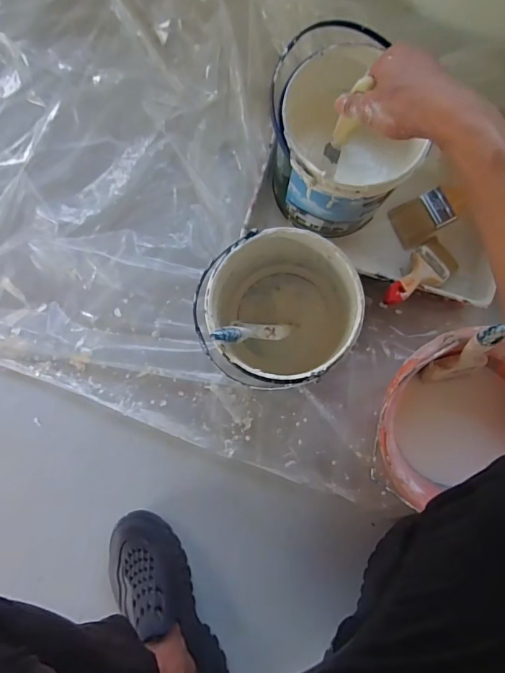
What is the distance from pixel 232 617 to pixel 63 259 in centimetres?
61.0

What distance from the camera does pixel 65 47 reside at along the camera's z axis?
2.438 feet

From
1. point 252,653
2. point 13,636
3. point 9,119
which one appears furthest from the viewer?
point 9,119

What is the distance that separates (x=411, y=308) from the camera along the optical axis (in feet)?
2.160

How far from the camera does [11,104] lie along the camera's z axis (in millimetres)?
723

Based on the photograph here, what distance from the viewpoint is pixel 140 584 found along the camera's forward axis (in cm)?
60.1

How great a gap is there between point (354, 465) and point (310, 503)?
0.087 metres

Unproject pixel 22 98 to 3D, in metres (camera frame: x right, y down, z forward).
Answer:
(-0.388, -0.403, 0.720)

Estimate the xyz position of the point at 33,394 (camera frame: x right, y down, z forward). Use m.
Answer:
(-0.372, 0.099, 0.738)

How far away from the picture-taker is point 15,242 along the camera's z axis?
0.709m

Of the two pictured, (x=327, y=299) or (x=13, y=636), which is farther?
(x=327, y=299)

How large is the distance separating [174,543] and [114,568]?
0.287 ft

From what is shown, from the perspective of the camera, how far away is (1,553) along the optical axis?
0.695m

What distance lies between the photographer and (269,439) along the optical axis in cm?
65.5

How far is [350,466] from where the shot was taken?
0.642 m

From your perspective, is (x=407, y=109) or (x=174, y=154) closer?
(x=407, y=109)

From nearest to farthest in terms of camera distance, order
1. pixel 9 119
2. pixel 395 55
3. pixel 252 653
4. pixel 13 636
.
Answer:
pixel 13 636, pixel 395 55, pixel 252 653, pixel 9 119

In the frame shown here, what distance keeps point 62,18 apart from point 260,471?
33.62 inches

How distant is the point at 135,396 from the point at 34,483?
23.1 cm

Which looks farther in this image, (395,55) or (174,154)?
(174,154)

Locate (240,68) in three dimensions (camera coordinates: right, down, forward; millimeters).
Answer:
(-20, -442, 691)

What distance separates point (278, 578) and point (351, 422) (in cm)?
25.9

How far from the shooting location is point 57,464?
2.380 feet
